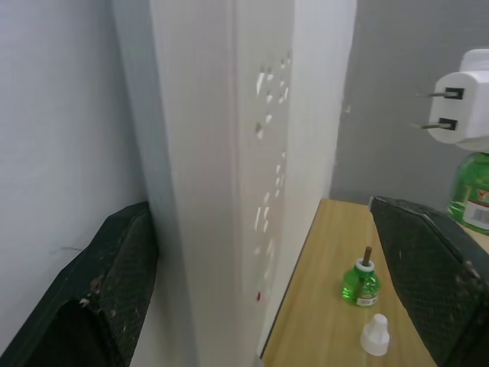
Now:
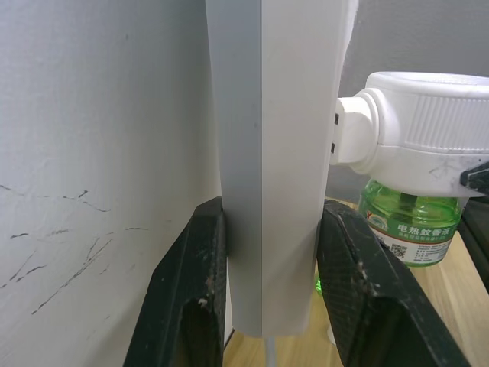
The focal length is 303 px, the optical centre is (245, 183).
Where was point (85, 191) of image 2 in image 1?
moved
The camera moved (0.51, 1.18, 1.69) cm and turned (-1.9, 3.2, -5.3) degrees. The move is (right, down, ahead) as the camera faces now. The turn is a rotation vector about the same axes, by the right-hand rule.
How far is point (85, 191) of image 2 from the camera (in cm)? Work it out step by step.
Match in image 1: it moved, so can't triangulate
Depth ≈ 8.6 cm
